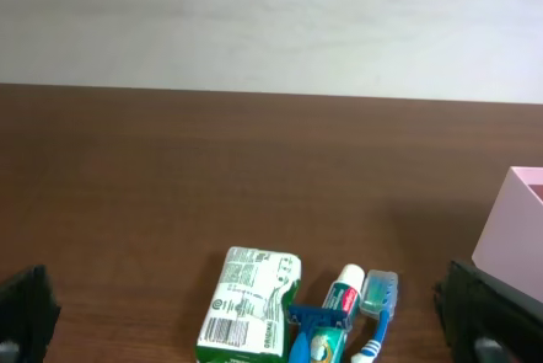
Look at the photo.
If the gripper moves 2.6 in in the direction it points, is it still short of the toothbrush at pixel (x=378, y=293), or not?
yes
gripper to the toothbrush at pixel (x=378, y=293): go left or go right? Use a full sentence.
To grasp the toothbrush at pixel (x=378, y=293), the jaws have to slide right.
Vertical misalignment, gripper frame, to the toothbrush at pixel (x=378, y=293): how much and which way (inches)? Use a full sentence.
In the gripper's frame, the toothbrush at pixel (x=378, y=293) sits relative to its pointing line, up or down, at 5.9 in down.
